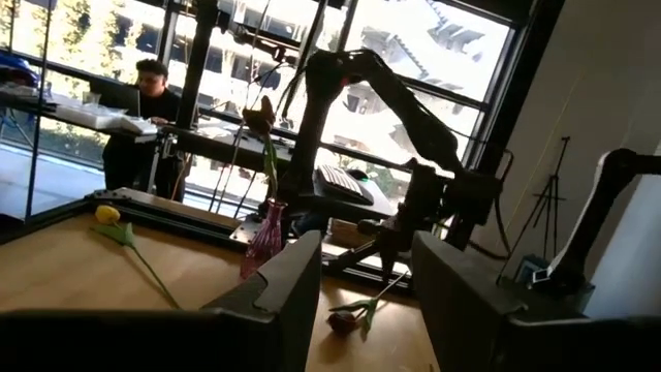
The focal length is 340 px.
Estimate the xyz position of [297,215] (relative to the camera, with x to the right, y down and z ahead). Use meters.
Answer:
(-0.071, 0.052, 0.664)

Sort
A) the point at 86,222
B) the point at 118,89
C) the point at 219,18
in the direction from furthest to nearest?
the point at 118,89 → the point at 219,18 → the point at 86,222

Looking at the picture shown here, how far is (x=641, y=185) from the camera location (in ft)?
8.911

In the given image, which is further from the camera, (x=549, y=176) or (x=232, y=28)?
(x=549, y=176)

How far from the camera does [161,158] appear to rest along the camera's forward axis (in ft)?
7.015

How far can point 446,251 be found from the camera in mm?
88

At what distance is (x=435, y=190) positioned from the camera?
52.1 cm

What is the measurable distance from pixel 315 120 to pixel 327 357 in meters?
0.405

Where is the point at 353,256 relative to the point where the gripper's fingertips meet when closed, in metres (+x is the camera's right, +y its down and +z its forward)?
(0.032, 0.124, 0.598)

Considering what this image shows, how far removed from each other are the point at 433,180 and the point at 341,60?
27.0 cm

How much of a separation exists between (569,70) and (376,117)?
1.785m

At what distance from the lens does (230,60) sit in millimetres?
3116

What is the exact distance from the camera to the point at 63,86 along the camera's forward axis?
10.053 ft

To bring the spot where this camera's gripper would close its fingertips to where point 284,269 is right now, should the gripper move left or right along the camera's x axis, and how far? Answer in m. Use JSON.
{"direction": "left", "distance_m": 0.021}

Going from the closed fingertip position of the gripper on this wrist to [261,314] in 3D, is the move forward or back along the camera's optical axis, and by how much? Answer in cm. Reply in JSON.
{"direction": "back", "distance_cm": 5.3}

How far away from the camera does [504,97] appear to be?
61.9cm

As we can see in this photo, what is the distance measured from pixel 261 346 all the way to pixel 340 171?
1.379 metres

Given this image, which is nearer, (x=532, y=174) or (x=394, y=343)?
(x=394, y=343)

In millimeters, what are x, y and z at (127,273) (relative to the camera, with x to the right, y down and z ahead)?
(-314, 128, 505)

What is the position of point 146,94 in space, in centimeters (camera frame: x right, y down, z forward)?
(-123.5, -62.3, 218.4)

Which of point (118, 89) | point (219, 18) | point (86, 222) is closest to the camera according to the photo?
point (86, 222)

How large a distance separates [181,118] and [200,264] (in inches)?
24.95

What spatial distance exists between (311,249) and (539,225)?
3990mm

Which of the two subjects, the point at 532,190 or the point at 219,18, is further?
the point at 532,190

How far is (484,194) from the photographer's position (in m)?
0.498

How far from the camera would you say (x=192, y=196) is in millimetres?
2973

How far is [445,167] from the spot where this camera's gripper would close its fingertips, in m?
0.433
